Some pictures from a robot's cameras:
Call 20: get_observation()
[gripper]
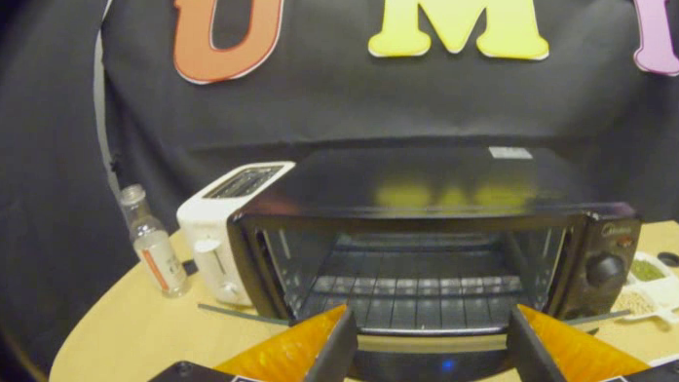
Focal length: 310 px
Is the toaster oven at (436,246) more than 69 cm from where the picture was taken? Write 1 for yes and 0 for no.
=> 0
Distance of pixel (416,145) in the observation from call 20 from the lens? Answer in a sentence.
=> Measured from the camera, pixel (416,145) in the observation from call 20 is 57.4 cm away.
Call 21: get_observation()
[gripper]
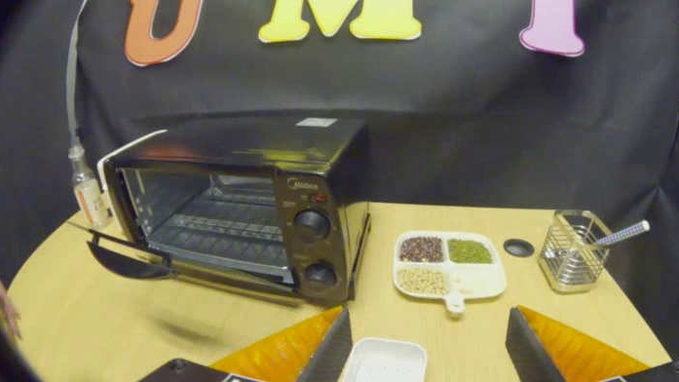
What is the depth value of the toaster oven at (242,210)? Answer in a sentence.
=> From the viewpoint of this photo, the toaster oven at (242,210) is 53.2 cm away.
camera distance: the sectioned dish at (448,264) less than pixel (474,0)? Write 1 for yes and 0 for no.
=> 1
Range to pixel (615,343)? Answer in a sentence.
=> The z-distance from the camera to pixel (615,343) is 20.9 cm.
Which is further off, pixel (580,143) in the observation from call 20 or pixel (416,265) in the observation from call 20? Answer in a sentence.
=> Depth comparison of pixel (580,143) in the observation from call 20 and pixel (416,265) in the observation from call 20: the farther is pixel (580,143) in the observation from call 20.
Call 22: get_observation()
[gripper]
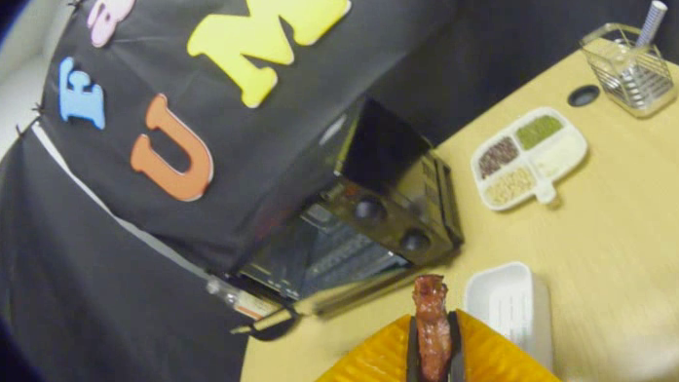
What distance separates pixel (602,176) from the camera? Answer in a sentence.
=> The picture puts pixel (602,176) at a depth of 25.1 cm.
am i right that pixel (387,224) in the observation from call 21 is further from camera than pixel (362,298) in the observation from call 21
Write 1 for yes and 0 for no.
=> 1
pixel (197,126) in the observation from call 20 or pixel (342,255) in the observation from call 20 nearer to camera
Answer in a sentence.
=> Out of pixel (197,126) in the observation from call 20 and pixel (342,255) in the observation from call 20, closest to the camera is pixel (342,255) in the observation from call 20.
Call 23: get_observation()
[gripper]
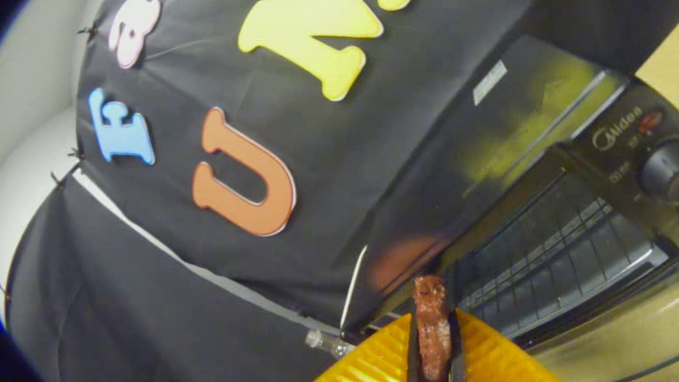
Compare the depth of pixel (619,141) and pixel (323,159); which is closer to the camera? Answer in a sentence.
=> Comparing how far pixel (619,141) and pixel (323,159) are from the camera, the nearer is pixel (619,141).
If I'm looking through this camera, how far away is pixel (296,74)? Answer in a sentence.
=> Looking through the camera, pixel (296,74) is about 57.0 cm away.
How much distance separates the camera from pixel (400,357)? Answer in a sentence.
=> Pixel (400,357) appears at a camera distance of 9.6 cm.
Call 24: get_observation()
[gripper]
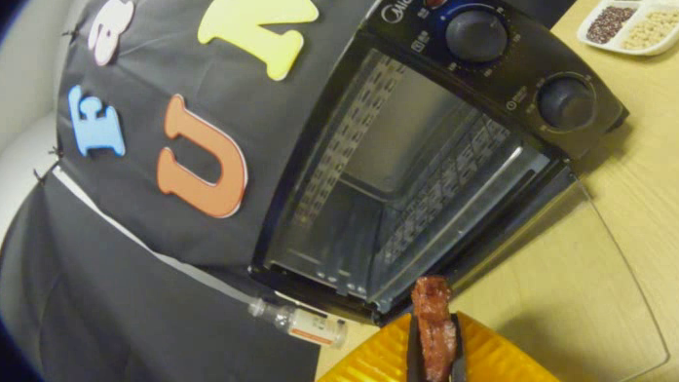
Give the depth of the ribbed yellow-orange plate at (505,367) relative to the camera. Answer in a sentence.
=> The ribbed yellow-orange plate at (505,367) appears at a camera distance of 7.8 cm.
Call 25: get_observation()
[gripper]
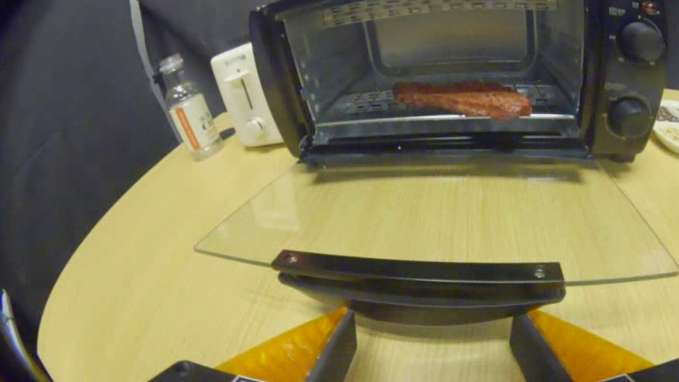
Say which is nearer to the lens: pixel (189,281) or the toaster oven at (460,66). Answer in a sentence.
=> Comparing how far pixel (189,281) and the toaster oven at (460,66) are from the camera, the nearer is pixel (189,281).
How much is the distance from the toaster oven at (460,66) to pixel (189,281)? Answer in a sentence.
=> The distance from the toaster oven at (460,66) to pixel (189,281) is 45.2 cm.
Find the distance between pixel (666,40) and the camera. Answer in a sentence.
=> The distance from the camera to pixel (666,40) is 10.0 cm.
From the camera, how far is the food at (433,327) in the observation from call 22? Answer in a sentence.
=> The food at (433,327) in the observation from call 22 has a depth from the camera of 10.4 cm.
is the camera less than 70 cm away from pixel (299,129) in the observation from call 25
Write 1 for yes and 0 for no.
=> 1
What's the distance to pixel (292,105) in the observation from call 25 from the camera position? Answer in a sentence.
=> The distance between the lens and pixel (292,105) in the observation from call 25 is 29.2 cm.
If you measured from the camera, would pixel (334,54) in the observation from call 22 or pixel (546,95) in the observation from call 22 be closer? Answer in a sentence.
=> Between pixel (546,95) in the observation from call 22 and pixel (334,54) in the observation from call 22, the nearer to the camera turns out to be pixel (546,95) in the observation from call 22.
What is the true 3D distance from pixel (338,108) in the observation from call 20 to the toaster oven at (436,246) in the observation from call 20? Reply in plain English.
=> Straight-line distance, pixel (338,108) in the observation from call 20 to the toaster oven at (436,246) in the observation from call 20: 34.6 cm.
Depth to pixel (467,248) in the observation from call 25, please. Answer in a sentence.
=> From the lens, pixel (467,248) in the observation from call 25 is about 19.8 cm away.
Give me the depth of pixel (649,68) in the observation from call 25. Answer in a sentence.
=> The range from the camera to pixel (649,68) in the observation from call 25 is 12.6 cm.
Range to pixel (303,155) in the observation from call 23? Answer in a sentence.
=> The distance from the camera to pixel (303,155) in the observation from call 23 comes out to 65.1 cm.
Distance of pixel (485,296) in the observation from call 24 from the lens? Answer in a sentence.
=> The depth of pixel (485,296) in the observation from call 24 is 24.5 cm.
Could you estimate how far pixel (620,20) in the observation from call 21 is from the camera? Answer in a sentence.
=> Judging by eye, pixel (620,20) in the observation from call 21 is 39.7 cm from the camera.
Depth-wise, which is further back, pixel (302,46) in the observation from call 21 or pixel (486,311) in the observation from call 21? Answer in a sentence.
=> Of pixel (302,46) in the observation from call 21 and pixel (486,311) in the observation from call 21, the more remote from the camera is pixel (302,46) in the observation from call 21.
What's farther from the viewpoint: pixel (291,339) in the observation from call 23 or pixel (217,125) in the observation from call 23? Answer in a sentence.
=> Given pixel (291,339) in the observation from call 23 and pixel (217,125) in the observation from call 23, the farther one from the lens is pixel (291,339) in the observation from call 23.
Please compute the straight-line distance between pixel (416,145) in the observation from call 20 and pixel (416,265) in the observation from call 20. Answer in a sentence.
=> The estimated distance from pixel (416,265) in the observation from call 20 to pixel (416,145) in the observation from call 20 is 28.5 cm.
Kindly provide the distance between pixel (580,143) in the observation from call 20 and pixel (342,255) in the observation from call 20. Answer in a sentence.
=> The direct distance between pixel (580,143) in the observation from call 20 and pixel (342,255) in the observation from call 20 works out to 52.5 cm.
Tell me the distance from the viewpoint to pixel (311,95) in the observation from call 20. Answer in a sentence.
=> The distance from the camera to pixel (311,95) in the observation from call 20 comes out to 58.9 cm.
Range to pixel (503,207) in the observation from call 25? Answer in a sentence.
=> The depth of pixel (503,207) in the observation from call 25 is 22.0 cm.
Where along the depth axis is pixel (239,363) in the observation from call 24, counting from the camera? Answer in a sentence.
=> Measured from the camera, pixel (239,363) in the observation from call 24 is 90.5 cm away.
